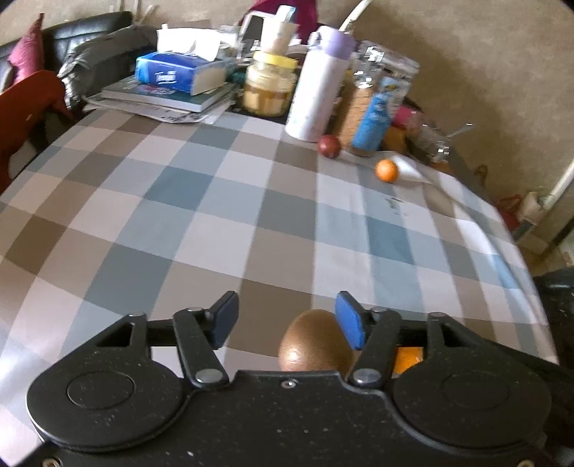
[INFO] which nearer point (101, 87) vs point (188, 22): point (101, 87)
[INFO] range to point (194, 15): 104.3 cm
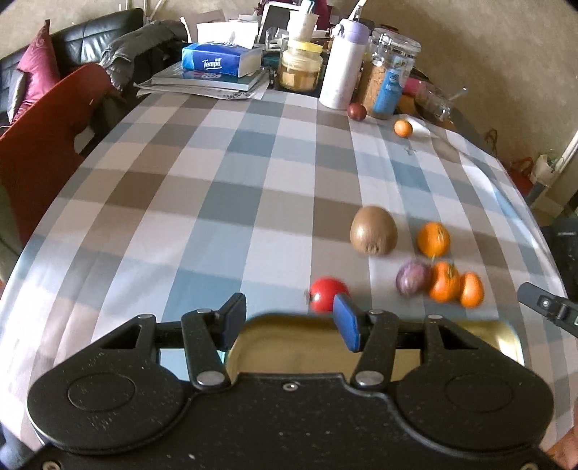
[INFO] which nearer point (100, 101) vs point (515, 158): point (100, 101)
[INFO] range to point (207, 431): 4.2 cm
